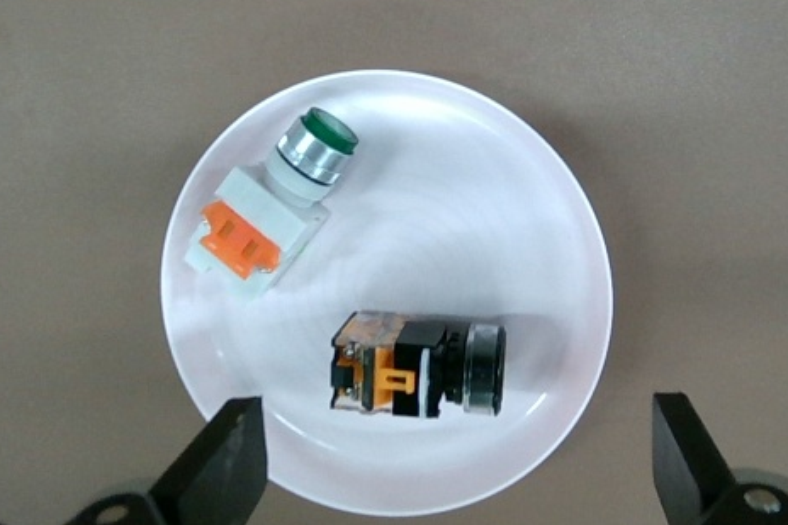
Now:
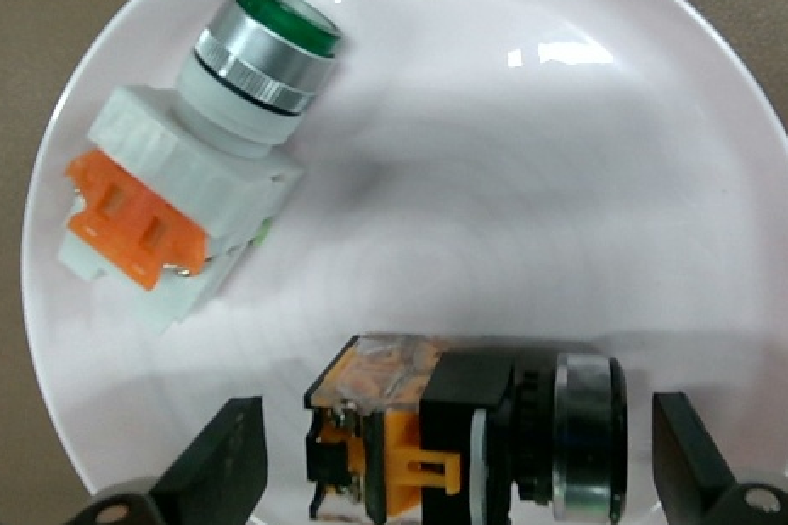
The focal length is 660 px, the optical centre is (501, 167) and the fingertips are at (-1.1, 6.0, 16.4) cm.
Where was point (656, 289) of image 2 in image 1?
[527, 291]
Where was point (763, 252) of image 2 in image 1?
[584, 272]
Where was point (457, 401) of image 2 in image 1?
[414, 344]
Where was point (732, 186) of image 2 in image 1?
[570, 235]
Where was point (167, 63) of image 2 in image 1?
[254, 149]
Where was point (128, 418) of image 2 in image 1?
[214, 359]
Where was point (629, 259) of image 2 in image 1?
[514, 272]
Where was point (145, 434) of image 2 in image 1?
[225, 371]
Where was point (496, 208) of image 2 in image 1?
[440, 240]
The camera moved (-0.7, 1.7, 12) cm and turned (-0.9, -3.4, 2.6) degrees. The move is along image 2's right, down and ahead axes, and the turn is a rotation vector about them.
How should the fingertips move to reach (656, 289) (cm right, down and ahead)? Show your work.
Same point in image 1: (527, 291)
Lens distortion: small
Corrected for the turn = (527, 291) rotated by (0.9, 3.4, -2.6) degrees = (572, 279)
Disparity in x = 572 - 656 = -84 px
Pixels from centre = 572 - 501 = 71 px
Depth = (focal length × move right - pixels from centre × move ahead) / disparity = (660 × (-0.7) - 71 × 12) / (-84) = (-462 - 852) / (-84) = -1314 / (-84) = 15.6 cm
Right of the camera = (x - centre x) × depth / focal length = (656 - 501) × 15.6 / 660 = 3.7 cm
Down from the camera = (y - centre y) × depth / focal length = (289 - 167) × 15.6 / 660 = 2.9 cm
Offset = (right, down, depth) - fingertips = (3.7, 2.9, 15.6) - (-1.1, 6.0, 16.4) = (4.8, -3.1, -0.8) cm
Between the fingers? no
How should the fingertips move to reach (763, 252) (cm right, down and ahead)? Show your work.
Same point in image 1: (584, 272)
Lens distortion: small
Corrected for the turn = (584, 272) rotated by (0.9, 3.4, -2.6) degrees = (628, 258)
Disparity in x = 628 - 763 = -135 px
Pixels from centre = 628 - 501 = 127 px
Depth = (focal length × move right - pixels from centre × move ahead) / disparity = (660 × (-0.7) - 127 × 12) / (-135) = (-462 - 1524) / (-135) = -1986 / (-135) = 14.7 cm
Right of the camera = (x - centre x) × depth / focal length = (763 - 501) × 14.7 / 660 = 5.8 cm
Down from the camera = (y - centre y) × depth / focal length = (252 - 167) × 14.7 / 660 = 1.9 cm
Offset = (right, down, depth) - fingertips = (5.8, 1.9, 14.7) - (-1.1, 6.0, 16.4) = (6.9, -4.1, -1.7) cm
Between the fingers? no
